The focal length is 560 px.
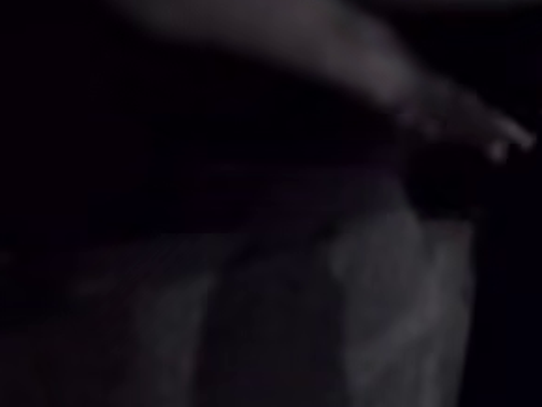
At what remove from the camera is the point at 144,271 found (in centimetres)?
5.7

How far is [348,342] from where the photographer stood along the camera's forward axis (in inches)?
2.58

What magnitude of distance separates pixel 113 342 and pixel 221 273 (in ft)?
0.04

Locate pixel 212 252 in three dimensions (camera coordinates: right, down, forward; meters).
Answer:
(-0.006, 0.005, 0.060)

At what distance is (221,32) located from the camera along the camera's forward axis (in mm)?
49

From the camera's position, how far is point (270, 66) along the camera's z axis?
0.164 feet

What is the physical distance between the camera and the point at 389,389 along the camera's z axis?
0.07 m

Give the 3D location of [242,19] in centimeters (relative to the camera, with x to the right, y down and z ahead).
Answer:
(-0.2, -1.5, 4.8)

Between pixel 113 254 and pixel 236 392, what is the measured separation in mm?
20

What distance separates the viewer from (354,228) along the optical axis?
2.54 inches

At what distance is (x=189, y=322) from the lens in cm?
5.8

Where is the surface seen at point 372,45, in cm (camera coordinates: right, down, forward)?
(0.9, -1.4, 5.0)

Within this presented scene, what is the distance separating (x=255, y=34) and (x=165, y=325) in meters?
0.03

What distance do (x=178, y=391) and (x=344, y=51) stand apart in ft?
0.12

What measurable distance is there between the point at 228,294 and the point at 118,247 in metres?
0.01

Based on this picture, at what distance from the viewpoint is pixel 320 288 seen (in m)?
0.06

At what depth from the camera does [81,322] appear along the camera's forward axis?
54mm
